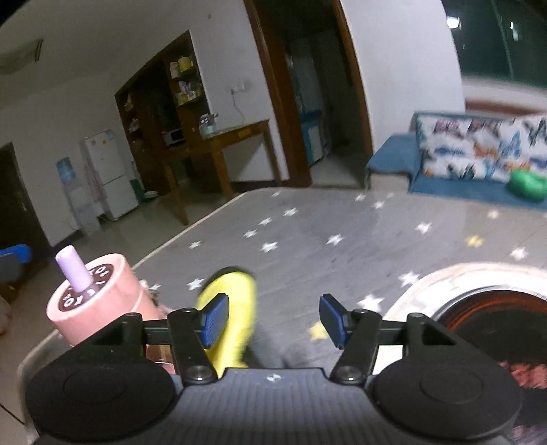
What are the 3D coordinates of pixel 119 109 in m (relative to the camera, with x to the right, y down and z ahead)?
(-2.550, -2.023, 3.020)

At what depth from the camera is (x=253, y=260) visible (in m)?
0.361

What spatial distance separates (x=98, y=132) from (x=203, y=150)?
2206 millimetres

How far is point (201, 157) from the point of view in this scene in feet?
8.922

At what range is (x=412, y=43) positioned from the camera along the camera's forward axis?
1.186 m

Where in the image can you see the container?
(97, 305)

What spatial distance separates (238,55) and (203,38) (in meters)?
0.510

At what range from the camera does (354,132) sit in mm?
3934

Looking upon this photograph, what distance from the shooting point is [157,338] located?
3.14 inches

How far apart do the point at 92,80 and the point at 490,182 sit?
15.804ft

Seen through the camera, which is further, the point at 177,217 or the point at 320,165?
the point at 320,165

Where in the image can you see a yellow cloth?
(236, 315)

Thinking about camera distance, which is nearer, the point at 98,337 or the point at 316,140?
the point at 98,337

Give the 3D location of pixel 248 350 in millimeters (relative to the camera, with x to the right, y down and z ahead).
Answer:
(-31, 111, 224)

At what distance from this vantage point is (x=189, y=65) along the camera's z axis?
218.1 cm

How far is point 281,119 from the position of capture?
209.8 centimetres

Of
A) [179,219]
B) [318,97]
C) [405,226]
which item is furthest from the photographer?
[318,97]

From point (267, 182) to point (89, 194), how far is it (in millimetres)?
2626

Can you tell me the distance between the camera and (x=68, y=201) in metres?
2.551
